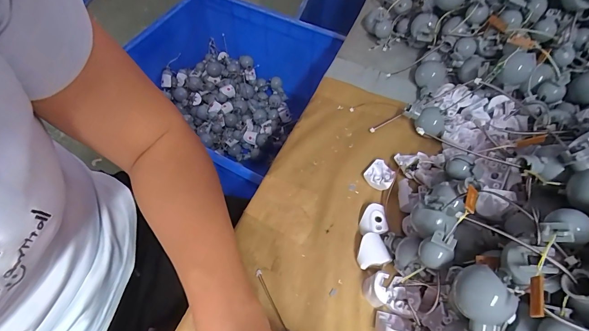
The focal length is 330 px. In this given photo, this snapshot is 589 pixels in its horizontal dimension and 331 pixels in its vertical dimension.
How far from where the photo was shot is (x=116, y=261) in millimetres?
353

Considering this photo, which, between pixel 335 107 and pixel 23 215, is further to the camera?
pixel 335 107

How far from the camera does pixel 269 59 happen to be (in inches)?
37.94

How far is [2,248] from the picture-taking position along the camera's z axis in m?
0.193

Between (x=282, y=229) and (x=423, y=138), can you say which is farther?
(x=423, y=138)

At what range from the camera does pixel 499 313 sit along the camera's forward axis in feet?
0.689

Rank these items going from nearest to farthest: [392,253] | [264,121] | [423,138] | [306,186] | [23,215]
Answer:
[23,215] < [392,253] < [306,186] < [423,138] < [264,121]

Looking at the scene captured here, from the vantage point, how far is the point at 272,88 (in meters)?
0.944

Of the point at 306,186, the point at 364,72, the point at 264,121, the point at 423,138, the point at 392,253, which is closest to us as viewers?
the point at 392,253

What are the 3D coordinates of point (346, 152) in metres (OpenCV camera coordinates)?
(0.063, -0.016, 0.400)

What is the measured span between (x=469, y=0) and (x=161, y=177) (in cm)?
43.2

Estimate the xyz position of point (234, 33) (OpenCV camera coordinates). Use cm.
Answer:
(-17.7, -38.8, 98.5)

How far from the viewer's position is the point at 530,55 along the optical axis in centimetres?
40.5

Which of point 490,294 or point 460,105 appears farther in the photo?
point 460,105

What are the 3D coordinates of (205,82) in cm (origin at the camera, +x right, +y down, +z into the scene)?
(-24.1, -22.5, 90.1)

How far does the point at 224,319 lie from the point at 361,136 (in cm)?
26.9

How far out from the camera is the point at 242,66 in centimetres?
94.9

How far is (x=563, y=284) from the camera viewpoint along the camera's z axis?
7.89 inches

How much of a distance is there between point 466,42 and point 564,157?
0.235m

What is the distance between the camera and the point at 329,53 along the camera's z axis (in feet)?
2.655

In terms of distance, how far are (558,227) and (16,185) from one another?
12.83 inches

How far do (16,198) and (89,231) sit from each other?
14.7 centimetres

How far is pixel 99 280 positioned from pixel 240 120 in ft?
1.890
